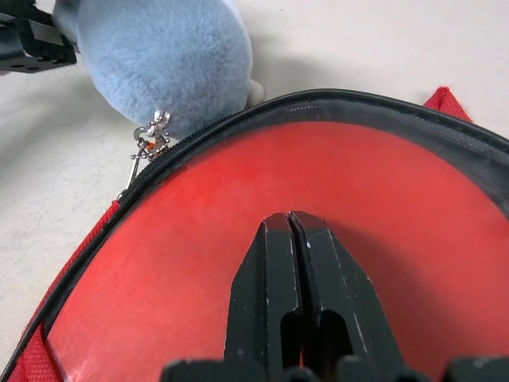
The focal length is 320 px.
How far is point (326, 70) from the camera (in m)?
0.174
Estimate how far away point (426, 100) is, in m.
0.144
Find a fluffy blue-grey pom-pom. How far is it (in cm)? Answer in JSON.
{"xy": [171, 56], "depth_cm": 11.5}
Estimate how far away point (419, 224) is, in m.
0.101
